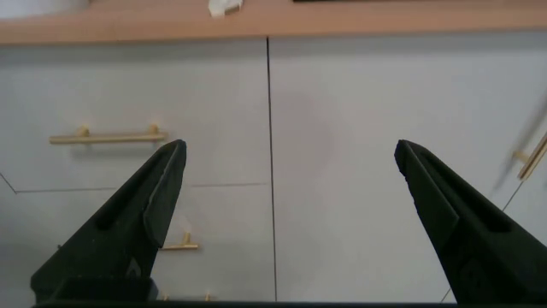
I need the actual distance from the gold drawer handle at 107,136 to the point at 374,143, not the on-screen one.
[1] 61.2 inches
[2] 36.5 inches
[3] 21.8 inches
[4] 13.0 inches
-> [4]
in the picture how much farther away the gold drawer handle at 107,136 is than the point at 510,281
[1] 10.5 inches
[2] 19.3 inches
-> [1]
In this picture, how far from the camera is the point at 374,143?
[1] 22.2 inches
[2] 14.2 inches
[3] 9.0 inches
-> [2]
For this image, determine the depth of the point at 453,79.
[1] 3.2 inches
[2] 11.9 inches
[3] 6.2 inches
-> [2]
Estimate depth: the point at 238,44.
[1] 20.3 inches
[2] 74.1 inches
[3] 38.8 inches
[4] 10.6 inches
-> [4]
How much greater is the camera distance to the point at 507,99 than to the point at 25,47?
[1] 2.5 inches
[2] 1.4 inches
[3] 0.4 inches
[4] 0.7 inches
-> [1]
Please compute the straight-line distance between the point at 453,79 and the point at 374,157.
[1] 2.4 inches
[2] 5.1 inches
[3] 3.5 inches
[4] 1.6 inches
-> [2]
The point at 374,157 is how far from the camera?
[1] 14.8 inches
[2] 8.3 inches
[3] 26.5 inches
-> [1]
